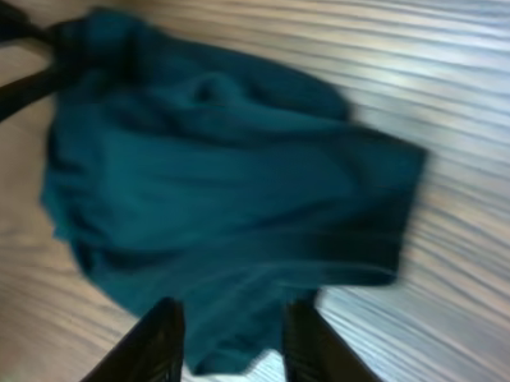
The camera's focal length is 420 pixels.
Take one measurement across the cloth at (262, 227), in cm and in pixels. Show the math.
Physical size ≈ 23.9 cm
Edge pixels: (48, 157), (397, 271)
Apparent size = √((397 - 48)² + (271 - 157)²) = 367 px
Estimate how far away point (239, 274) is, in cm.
24.2
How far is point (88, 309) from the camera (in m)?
0.322
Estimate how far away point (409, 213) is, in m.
0.218
